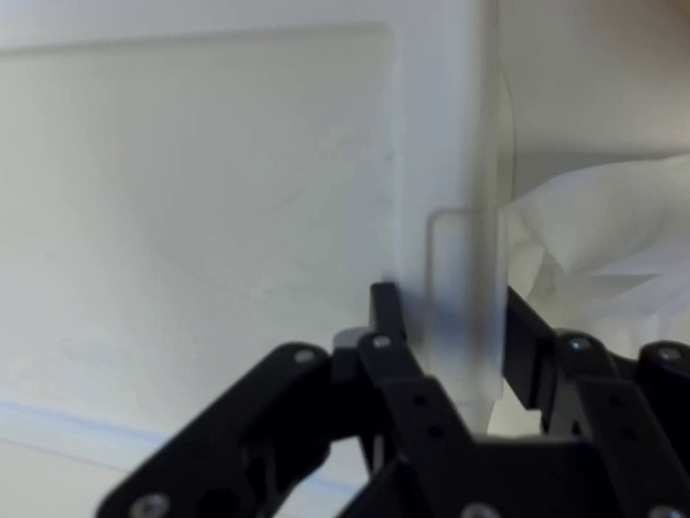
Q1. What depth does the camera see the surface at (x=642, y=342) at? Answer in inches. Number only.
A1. 7.3

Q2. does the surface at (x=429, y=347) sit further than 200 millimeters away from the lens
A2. no

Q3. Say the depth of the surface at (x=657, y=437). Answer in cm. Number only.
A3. 8.8

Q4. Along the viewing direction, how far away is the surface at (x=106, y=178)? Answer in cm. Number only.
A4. 19.9

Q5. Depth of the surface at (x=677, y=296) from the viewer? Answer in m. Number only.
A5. 0.182

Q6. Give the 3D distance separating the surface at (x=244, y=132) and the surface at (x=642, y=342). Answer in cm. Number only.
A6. 15.3

